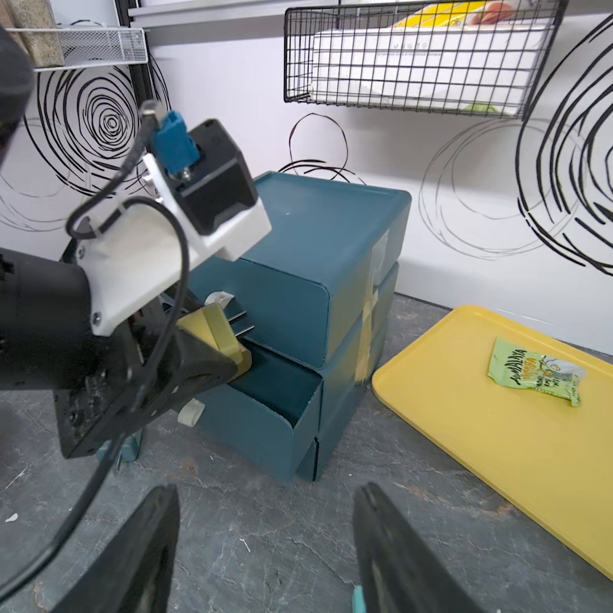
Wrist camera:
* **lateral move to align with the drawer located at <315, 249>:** right 38 millimeters
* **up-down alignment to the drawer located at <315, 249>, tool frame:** up 4 millimeters
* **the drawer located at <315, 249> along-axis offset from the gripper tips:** 198 millimeters
